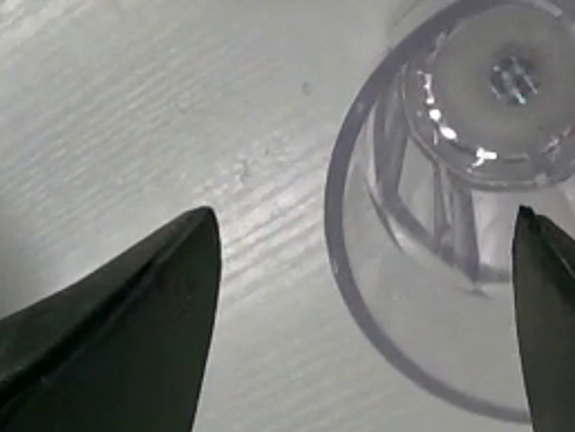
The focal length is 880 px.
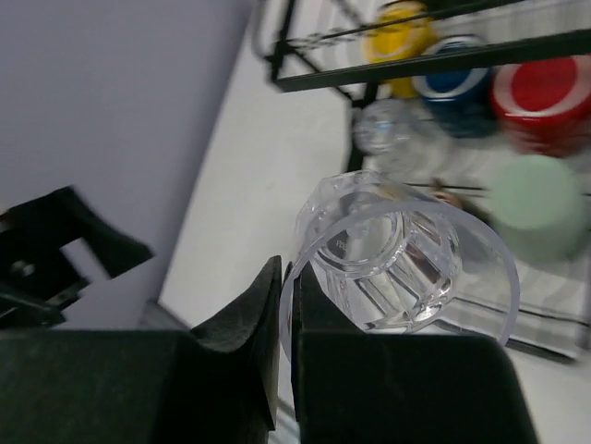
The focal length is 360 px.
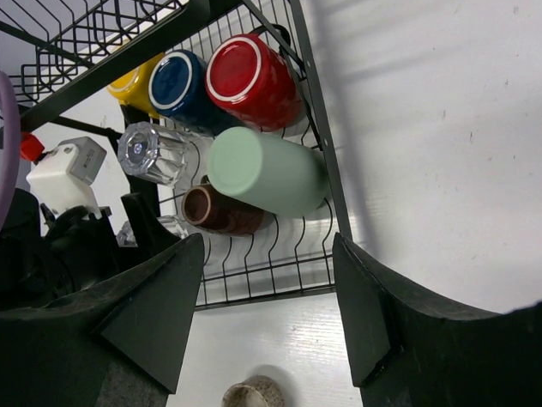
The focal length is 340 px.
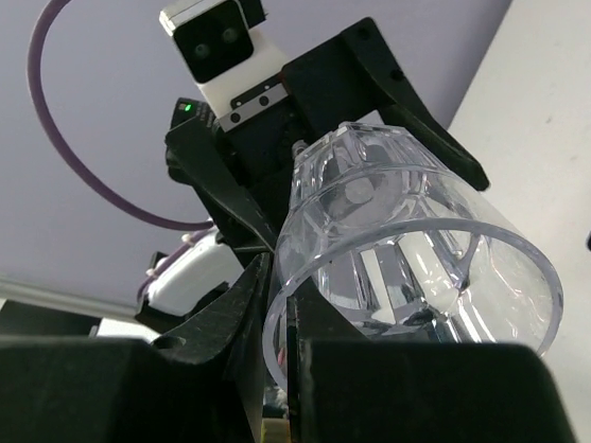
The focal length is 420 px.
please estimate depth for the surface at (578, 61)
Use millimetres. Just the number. 546
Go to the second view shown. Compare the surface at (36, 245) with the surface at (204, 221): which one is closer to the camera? surface at (36, 245)
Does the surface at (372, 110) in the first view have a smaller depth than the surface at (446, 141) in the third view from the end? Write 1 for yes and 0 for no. 1
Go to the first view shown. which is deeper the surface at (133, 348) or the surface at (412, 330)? surface at (412, 330)
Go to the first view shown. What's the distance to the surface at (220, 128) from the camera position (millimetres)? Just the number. 240
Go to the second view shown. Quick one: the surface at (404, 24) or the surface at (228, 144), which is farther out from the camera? surface at (228, 144)
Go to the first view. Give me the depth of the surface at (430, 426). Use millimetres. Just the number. 272
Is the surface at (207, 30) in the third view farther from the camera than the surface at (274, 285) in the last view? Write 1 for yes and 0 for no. 1
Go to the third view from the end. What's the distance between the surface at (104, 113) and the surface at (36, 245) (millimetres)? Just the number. 427
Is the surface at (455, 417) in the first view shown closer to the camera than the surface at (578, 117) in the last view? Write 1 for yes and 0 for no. 1
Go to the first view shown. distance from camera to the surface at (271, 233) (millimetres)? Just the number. 251
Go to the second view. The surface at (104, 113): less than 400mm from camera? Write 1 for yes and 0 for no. 0
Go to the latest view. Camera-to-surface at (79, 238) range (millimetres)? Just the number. 797
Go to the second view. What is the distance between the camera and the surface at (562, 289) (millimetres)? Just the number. 367
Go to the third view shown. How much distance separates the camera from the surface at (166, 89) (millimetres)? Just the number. 396
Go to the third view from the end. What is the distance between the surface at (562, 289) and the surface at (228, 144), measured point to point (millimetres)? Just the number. 599
